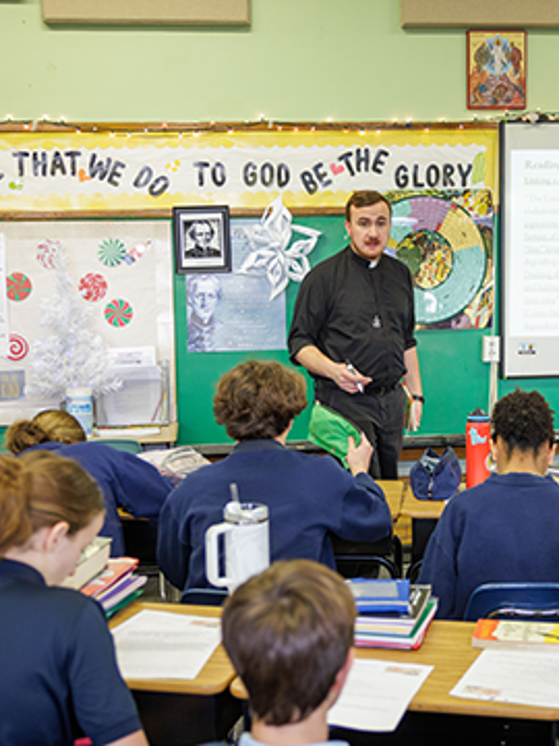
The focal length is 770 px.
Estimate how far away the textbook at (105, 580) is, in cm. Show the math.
Endpoints: (84, 594), (133, 558)
Actual span ~ 14.5 cm
Apparent span = sqrt((133 - 84)**2 + (594 - 558)**2) = 61 px
Distance = focal length * actual span / apparent span = 770 * 14.5 / 61 = 183.0 cm
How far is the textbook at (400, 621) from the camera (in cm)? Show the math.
Endpoints: (355, 631), (431, 587)
Actual span ~ 18.5 cm
Apparent span = sqrt((431 - 355)**2 + (631 - 587)**2) = 88 px
Distance = focal length * actual span / apparent span = 770 * 18.5 / 88 = 161.9 cm
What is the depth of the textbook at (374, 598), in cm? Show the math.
Endpoints: (346, 583), (410, 584)
Actual span ~ 13.5 cm
Apparent span = sqrt((410 - 346)**2 + (584 - 583)**2) = 64 px
Distance = focal length * actual span / apparent span = 770 * 13.5 / 64 = 162.4 cm
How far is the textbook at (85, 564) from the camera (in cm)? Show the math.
Endpoints: (108, 537), (73, 589)
Actual span ~ 14.3 cm
Apparent span = sqrt((108 - 73)**2 + (589 - 537)**2) = 63 px
Distance = focal length * actual span / apparent span = 770 * 14.3 / 63 = 174.8 cm
